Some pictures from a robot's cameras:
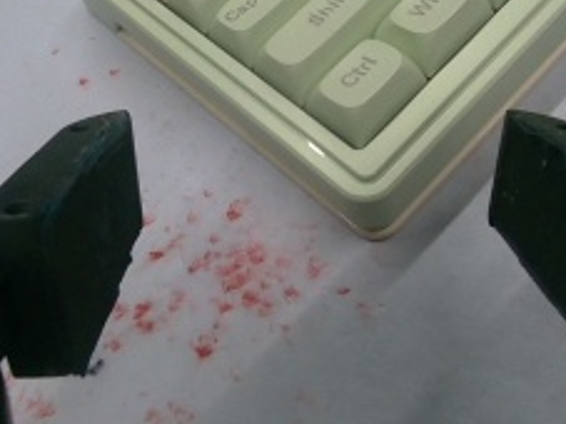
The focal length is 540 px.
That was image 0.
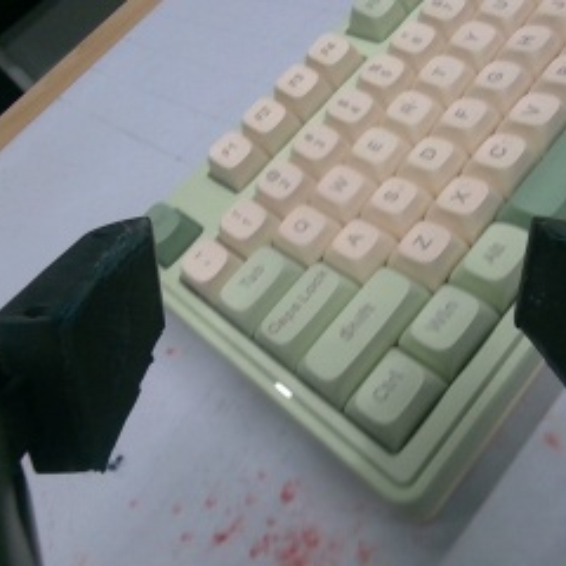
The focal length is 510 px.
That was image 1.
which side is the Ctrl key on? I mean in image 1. right
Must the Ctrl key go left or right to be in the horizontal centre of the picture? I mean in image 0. left
